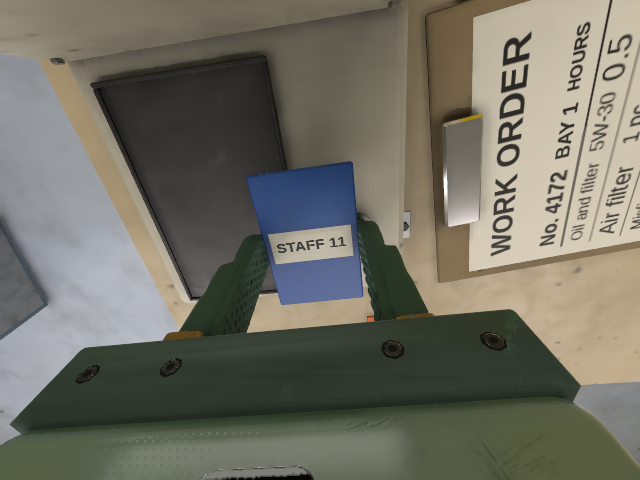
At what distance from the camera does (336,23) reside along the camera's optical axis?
142 mm

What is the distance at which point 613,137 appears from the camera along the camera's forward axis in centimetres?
20.8

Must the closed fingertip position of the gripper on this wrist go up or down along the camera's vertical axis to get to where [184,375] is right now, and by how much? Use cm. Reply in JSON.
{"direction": "down", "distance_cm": 2.8}

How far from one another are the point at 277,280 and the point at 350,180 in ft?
0.246

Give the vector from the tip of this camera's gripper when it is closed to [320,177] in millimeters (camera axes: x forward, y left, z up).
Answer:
(-21, -5, 33)

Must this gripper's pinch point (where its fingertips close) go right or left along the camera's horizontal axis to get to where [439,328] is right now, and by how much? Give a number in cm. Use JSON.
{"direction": "right", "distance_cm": 3.2}

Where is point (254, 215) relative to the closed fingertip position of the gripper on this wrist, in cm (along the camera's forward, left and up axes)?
(4.1, 4.3, 2.0)

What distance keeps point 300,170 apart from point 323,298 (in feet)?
0.270

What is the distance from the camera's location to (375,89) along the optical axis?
0.156 m

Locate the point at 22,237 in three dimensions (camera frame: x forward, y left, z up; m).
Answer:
(1.278, 1.444, 0.012)

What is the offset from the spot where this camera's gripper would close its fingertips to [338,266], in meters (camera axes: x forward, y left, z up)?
(0.004, -0.016, -0.014)

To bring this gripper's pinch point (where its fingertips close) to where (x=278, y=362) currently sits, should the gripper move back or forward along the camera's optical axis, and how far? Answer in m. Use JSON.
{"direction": "back", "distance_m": 0.095}

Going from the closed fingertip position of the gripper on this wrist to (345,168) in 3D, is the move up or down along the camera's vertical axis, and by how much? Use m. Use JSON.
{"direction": "up", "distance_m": 0.037}

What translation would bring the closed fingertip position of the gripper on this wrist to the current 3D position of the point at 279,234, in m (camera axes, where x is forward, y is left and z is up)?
(-0.006, 0.018, 0.005)

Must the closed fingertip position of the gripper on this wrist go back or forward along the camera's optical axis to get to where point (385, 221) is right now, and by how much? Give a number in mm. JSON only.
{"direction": "forward", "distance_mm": 43}

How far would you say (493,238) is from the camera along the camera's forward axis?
25.2 cm

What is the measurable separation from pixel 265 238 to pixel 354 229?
0.164 ft

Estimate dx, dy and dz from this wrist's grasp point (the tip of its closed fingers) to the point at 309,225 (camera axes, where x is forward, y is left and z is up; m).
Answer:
(-0.009, 0.001, 0.010)

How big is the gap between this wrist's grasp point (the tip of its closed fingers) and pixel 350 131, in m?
0.076

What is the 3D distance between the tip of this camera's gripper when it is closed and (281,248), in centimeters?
1.8
